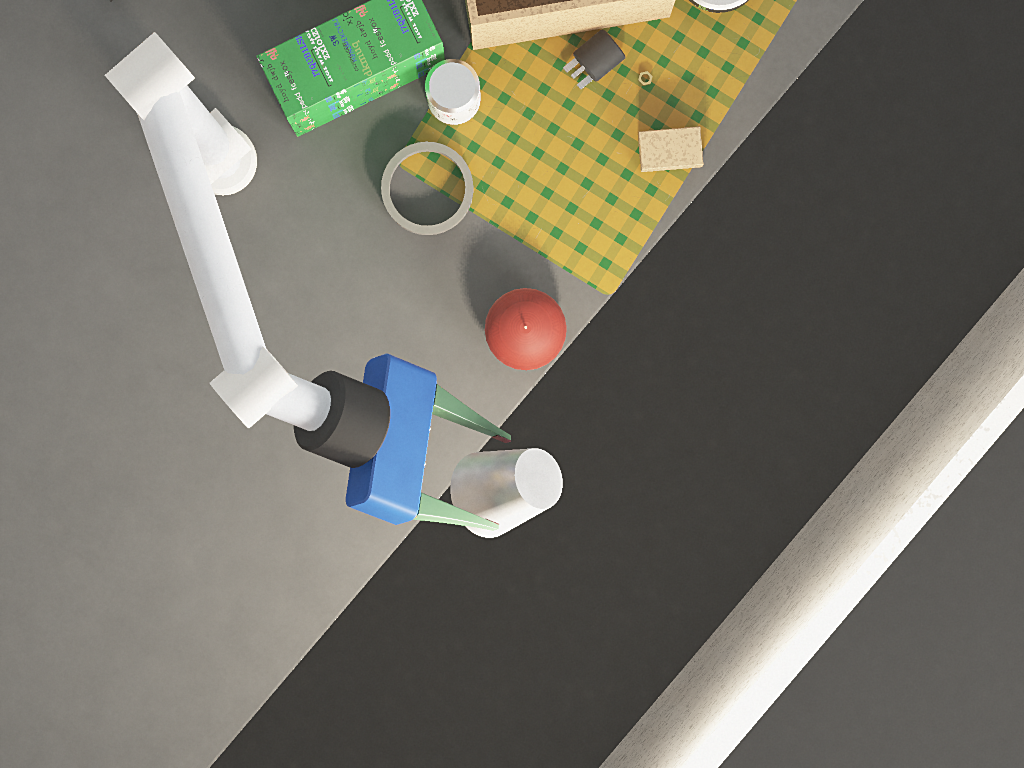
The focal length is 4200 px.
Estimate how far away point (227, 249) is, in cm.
364.6
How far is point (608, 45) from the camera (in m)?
4.180
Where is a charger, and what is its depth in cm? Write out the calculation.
Position in the image: (596, 58)
Opposite edges: (572, 77), (615, 42)
Span in pixels = √((615 - 572)² + (77 - 42)²) = 55 px
Real span ≈ 5.6 cm
Distance = focal length × real span / span in pixels = 4200 × 5.6 / 55 = 427.6 cm
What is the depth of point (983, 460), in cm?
508.3
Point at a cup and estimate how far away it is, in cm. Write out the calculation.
Position in the image: (506, 486)
Opposite edges: (460, 508), (551, 457)
Span in pixels = √((551 - 460)² + (508 - 457)²) = 104 px
Real span ≈ 9.6 cm
Distance = focal length × real span / span in pixels = 4200 × 9.6 / 104 = 387.7 cm
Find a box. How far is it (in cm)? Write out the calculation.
Position in the image: (351, 60)
Opposite edges: (276, 96), (431, 21)
Span in pixels = √((431 - 276)² + (96 - 21)²) = 172 px
Real span ≈ 16.5 cm
Distance = focal length × real span / span in pixels = 4200 × 16.5 / 172 = 402.9 cm
